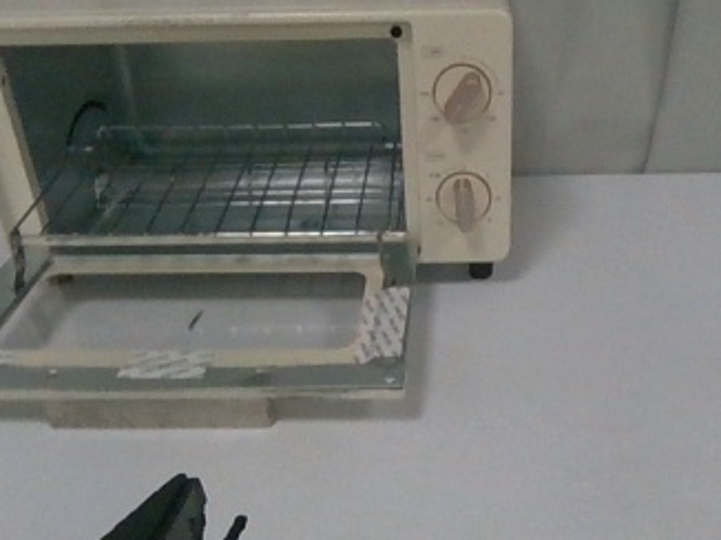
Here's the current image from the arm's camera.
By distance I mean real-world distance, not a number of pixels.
Between the spot at (x=215, y=306) and the spot at (x=646, y=215), the distance is 15.2 inches.
The distance from the camera to the spot at (x=666, y=337) is 22.9 inches.
The spot at (x=215, y=306) has a depth from the camera of 24.3 inches.
